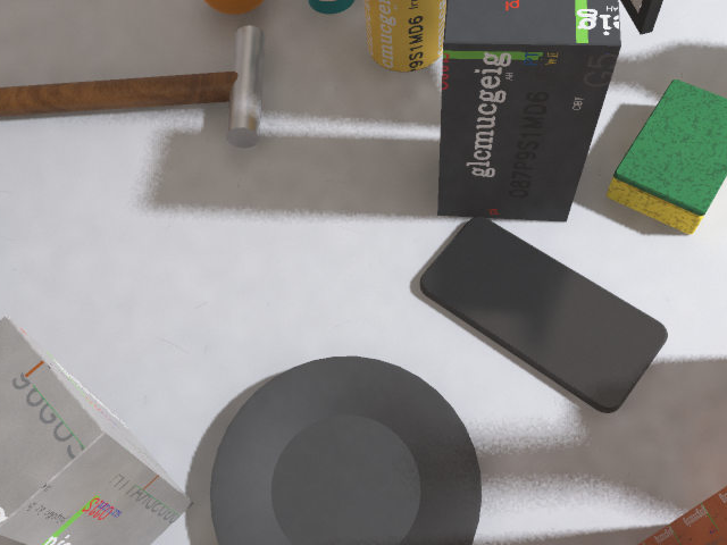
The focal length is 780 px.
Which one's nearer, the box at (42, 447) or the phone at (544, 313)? the box
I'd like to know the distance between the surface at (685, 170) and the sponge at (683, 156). 1.3 cm
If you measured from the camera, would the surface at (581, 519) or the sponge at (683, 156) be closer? the surface at (581, 519)
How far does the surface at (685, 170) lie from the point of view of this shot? 55.6 cm
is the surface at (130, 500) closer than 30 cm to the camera no
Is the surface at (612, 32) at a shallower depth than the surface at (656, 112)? yes
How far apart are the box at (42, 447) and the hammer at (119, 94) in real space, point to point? 37.1 cm
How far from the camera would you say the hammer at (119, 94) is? 64.1 cm
